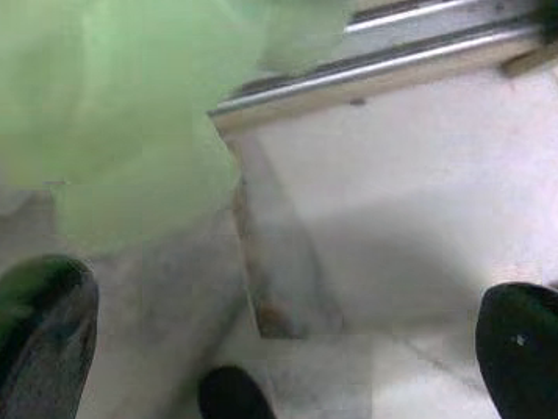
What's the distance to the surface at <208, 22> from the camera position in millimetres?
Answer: 240 mm
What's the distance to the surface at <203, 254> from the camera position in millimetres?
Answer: 646 mm
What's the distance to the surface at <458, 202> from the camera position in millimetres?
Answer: 665 mm
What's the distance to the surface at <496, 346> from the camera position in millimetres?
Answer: 100 mm
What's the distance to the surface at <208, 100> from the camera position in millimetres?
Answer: 271 mm
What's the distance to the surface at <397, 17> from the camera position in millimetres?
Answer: 581 mm
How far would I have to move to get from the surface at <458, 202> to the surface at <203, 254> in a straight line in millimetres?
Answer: 266 mm
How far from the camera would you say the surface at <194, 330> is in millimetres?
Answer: 645 mm
